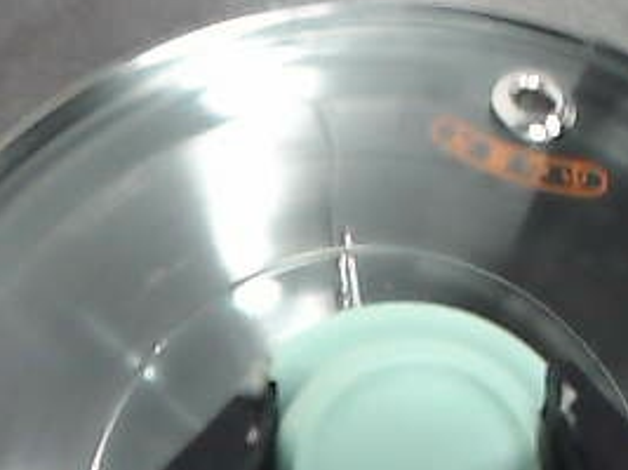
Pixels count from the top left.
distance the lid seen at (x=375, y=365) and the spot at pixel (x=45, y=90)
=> about 24 cm
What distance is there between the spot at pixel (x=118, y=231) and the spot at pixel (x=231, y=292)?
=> about 2 cm
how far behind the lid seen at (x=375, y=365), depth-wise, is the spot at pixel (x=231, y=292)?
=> about 7 cm
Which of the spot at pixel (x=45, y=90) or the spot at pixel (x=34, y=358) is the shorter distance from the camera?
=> the spot at pixel (x=34, y=358)
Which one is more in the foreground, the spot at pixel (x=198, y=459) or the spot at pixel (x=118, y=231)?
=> the spot at pixel (x=198, y=459)
